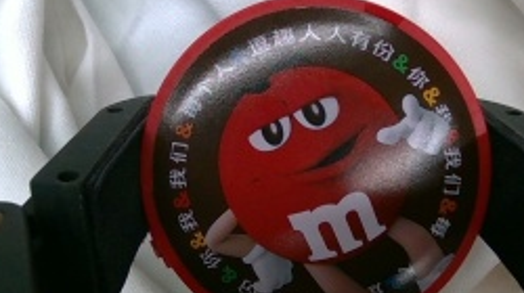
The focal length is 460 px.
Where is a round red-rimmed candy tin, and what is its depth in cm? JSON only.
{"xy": [317, 139], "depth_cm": 7.3}
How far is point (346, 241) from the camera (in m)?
0.073
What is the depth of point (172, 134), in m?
0.074
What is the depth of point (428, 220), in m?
0.073
